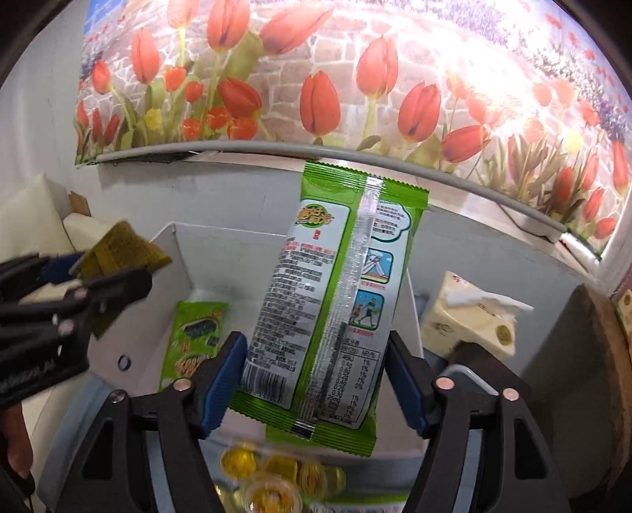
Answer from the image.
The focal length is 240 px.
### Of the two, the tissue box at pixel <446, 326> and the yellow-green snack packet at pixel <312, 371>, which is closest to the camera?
The nearer one is the yellow-green snack packet.

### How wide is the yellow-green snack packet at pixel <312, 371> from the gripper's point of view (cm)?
Maybe 5.9 cm.

